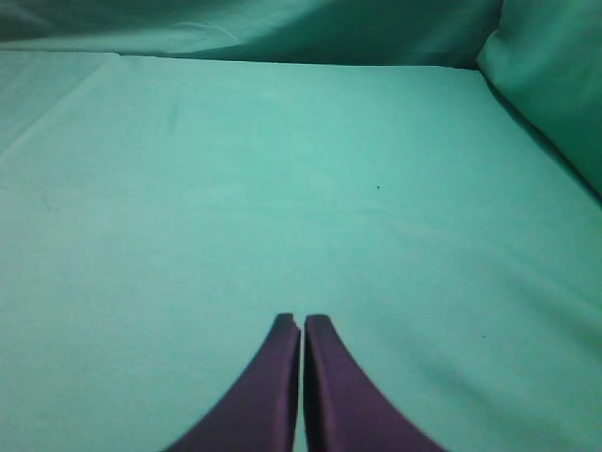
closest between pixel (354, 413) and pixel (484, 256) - pixel (354, 413)
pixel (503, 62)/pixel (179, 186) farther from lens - pixel (503, 62)
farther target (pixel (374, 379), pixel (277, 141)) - pixel (277, 141)
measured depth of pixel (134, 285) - 316 millimeters
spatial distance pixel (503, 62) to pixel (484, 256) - 336 millimeters
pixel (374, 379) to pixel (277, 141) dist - 284 millimeters
